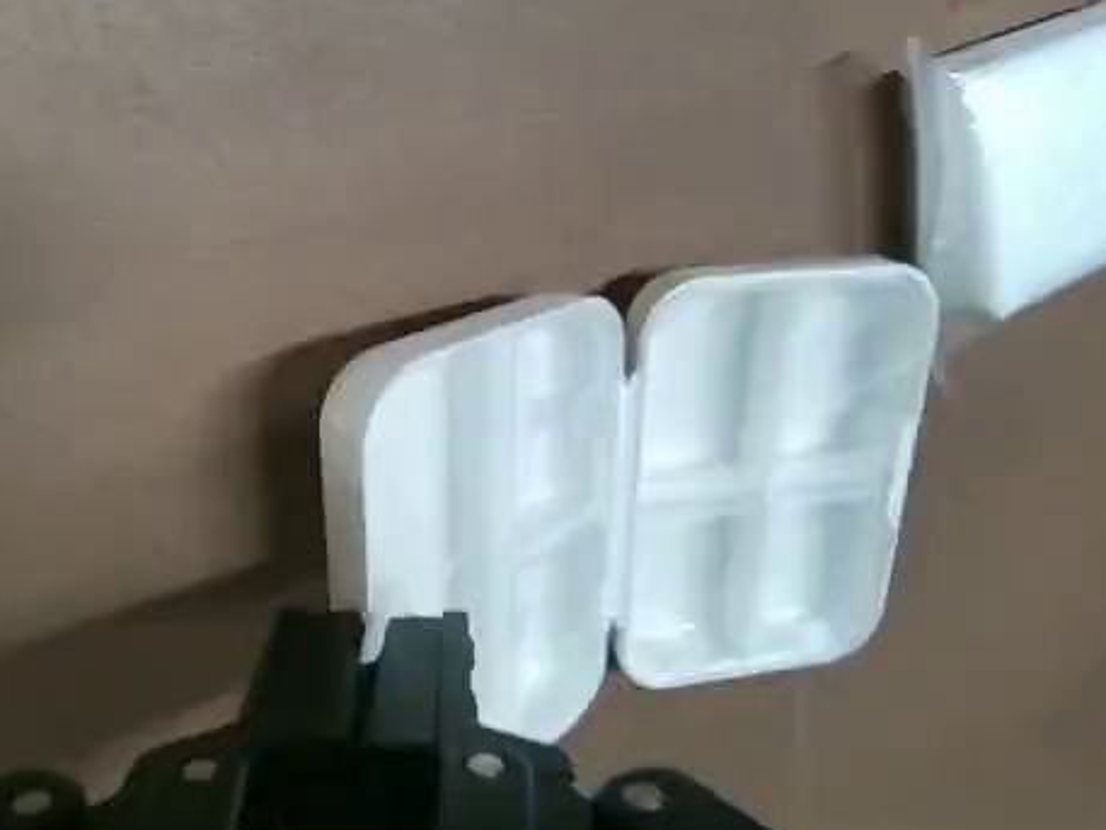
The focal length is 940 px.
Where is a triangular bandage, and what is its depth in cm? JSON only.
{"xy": [1049, 156], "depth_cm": 25.0}
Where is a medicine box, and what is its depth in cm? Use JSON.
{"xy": [640, 480], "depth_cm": 22.5}
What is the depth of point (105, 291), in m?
0.167
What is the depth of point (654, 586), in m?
0.232
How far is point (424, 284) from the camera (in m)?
0.197
